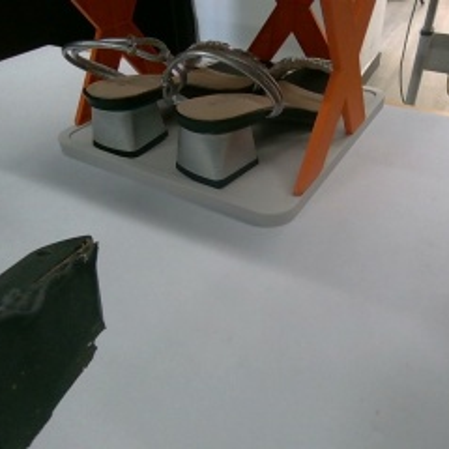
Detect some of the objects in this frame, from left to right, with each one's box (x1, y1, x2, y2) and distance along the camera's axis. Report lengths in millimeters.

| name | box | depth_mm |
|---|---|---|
| silver heeled sandal | [62, 37, 172, 157] | 328 |
| silver heeled sandal | [163, 43, 282, 189] | 290 |

